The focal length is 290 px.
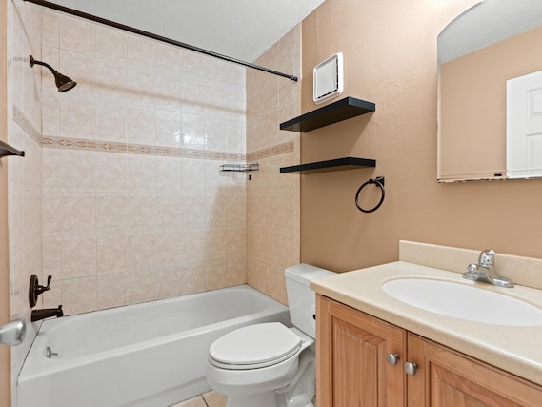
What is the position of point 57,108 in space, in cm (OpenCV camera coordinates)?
(-144, -64, 199)

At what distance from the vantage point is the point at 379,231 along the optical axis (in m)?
1.43

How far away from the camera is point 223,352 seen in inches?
53.9

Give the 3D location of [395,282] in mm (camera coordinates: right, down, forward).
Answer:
(457, 289, 1030)

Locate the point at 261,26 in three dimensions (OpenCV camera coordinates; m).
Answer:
(-0.06, -1.26, 2.04)

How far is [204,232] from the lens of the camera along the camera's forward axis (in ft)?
8.28

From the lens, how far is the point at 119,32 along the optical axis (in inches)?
85.2

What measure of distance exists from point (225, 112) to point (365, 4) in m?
1.45

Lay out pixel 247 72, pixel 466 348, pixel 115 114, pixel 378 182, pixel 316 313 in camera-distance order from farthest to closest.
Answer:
1. pixel 247 72
2. pixel 115 114
3. pixel 378 182
4. pixel 316 313
5. pixel 466 348

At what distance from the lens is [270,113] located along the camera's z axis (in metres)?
2.33

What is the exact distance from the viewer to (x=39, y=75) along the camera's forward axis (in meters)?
1.90

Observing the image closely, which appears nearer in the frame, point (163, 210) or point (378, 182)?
point (378, 182)

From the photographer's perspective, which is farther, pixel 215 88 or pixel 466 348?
pixel 215 88

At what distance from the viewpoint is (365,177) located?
150 cm

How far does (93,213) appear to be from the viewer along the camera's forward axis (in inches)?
82.8

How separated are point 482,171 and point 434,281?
1.47ft

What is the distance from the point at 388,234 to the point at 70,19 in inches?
97.1

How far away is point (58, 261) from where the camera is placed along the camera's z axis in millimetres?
1992

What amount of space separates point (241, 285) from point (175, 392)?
1.10m

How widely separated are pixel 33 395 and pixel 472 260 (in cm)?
199

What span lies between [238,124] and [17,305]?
1981 mm

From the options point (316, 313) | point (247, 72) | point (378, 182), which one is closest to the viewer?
point (316, 313)
